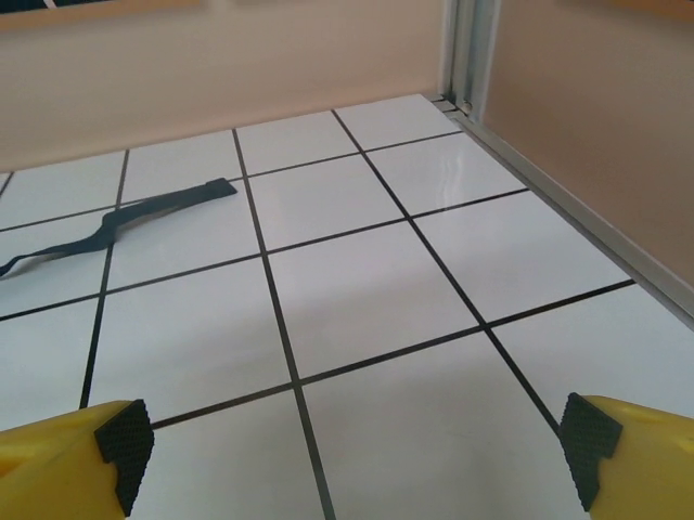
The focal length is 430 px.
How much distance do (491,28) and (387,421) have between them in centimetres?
41.1

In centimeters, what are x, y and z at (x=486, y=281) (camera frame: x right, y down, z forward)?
(8.0, 0.9, 24.6)

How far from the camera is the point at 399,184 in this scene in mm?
325

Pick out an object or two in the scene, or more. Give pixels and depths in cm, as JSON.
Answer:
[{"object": "peach side wall", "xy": [586, 119], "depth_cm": 33.3}]

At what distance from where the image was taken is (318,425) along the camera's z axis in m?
0.19

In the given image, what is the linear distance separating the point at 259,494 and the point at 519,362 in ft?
0.43

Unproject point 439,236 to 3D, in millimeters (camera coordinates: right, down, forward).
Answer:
(60, -18, 278)

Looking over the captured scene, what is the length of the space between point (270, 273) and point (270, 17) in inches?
10.93

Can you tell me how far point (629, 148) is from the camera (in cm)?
30.0

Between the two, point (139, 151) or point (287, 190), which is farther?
point (139, 151)

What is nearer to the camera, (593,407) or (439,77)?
(593,407)

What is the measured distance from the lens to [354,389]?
200mm

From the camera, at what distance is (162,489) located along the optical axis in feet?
0.56

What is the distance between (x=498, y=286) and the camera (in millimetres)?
242

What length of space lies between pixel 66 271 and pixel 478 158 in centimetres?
31.2

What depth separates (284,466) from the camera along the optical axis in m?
0.18

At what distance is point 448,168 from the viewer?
1.109 feet

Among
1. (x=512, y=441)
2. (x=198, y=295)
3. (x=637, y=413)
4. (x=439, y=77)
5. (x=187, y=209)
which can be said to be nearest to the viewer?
(x=637, y=413)
